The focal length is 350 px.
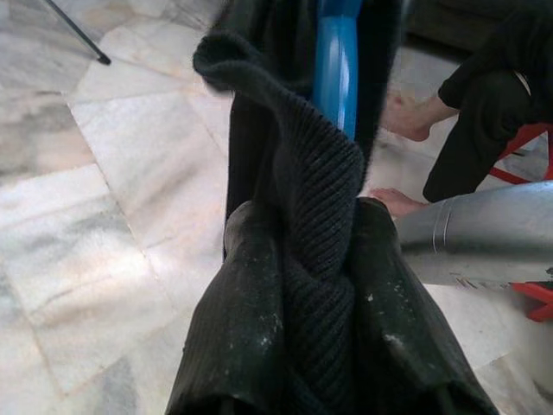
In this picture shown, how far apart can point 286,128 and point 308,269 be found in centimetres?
2.6

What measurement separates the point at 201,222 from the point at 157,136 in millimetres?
302

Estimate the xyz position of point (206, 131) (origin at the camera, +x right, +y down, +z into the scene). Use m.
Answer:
(-0.212, -0.229, 1.025)

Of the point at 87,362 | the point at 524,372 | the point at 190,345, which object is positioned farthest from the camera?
the point at 524,372

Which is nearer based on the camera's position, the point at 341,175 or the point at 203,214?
the point at 341,175

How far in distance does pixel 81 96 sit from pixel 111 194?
1.163 feet

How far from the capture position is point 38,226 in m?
0.821

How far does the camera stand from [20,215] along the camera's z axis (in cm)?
82.8

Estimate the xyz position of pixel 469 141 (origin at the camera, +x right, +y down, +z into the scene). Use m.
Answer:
(0.408, -0.144, 0.729)

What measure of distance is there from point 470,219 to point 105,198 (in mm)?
838

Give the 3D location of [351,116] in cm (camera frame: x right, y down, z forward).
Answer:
(1.6, -2.0, 7.3)

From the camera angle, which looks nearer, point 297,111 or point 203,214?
point 297,111

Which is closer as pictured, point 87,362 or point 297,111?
point 297,111

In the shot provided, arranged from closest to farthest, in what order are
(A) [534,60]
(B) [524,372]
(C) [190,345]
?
(C) [190,345] < (A) [534,60] < (B) [524,372]

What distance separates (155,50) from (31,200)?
24.16 inches

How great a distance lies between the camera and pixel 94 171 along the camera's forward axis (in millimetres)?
910

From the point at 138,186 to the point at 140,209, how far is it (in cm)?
7.0

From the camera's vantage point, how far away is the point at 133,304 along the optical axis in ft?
2.529

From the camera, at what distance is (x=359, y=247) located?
0.223 feet

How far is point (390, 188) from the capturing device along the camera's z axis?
1010mm

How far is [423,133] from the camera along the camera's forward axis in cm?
92.9

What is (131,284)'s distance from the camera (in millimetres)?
791

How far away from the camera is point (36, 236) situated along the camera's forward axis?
0.810 meters
